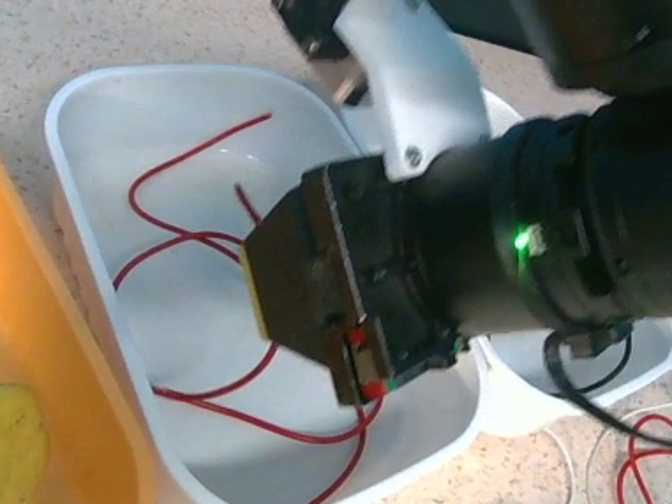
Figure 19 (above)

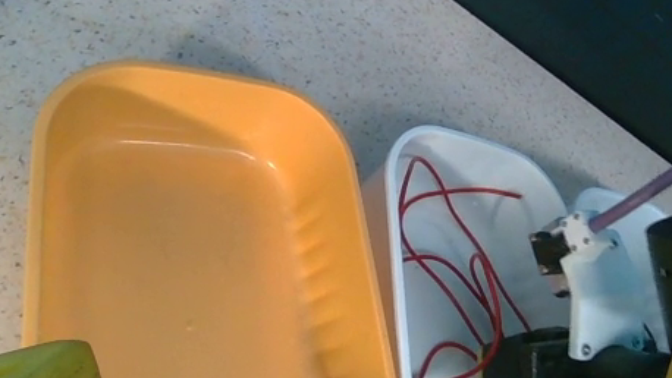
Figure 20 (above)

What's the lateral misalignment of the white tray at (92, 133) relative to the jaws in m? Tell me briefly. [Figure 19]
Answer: Looks like 0.158 metres left.
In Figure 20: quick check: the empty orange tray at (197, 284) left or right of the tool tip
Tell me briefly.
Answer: Hmm, left.
